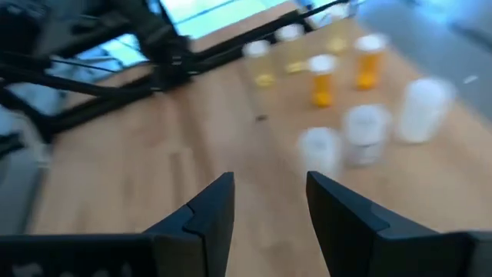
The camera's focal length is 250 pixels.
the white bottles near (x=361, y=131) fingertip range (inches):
5.3
